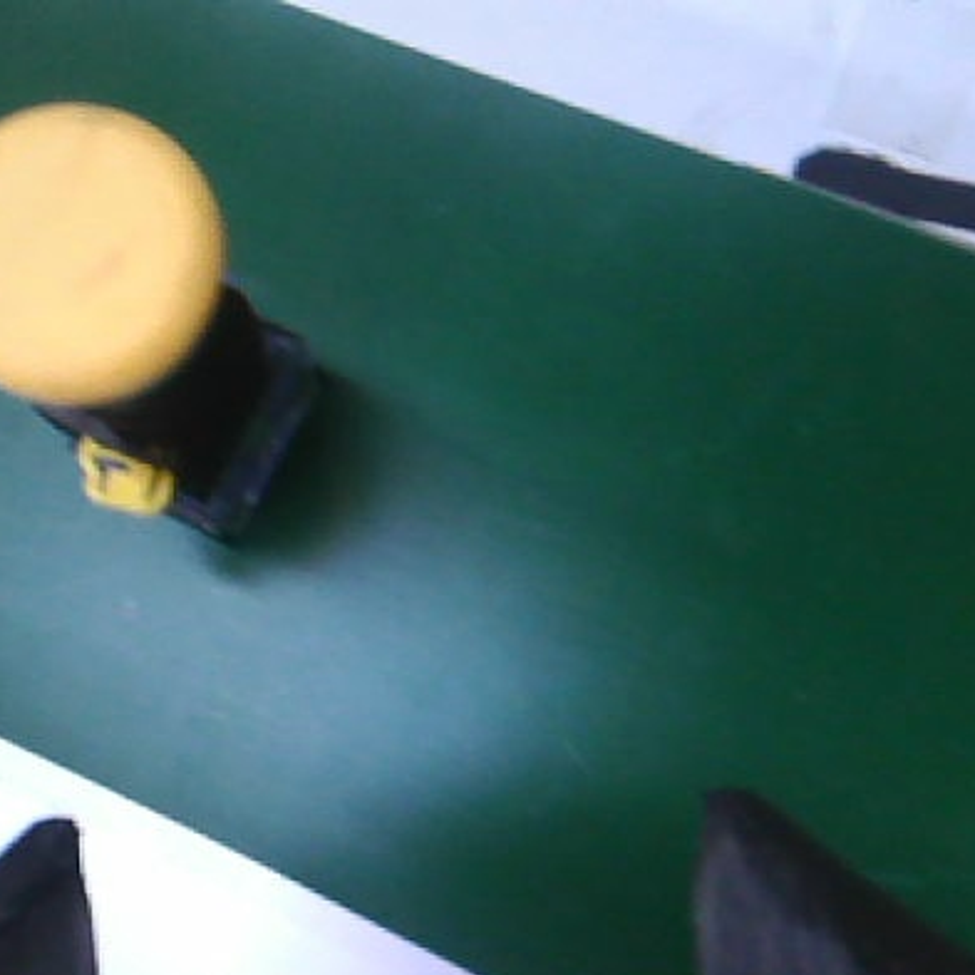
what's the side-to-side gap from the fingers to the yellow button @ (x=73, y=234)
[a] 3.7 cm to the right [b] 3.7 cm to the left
b
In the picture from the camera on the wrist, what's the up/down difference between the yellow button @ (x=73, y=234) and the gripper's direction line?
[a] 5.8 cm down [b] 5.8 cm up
b
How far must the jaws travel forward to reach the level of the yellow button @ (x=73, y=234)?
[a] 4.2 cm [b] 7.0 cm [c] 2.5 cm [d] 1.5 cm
a
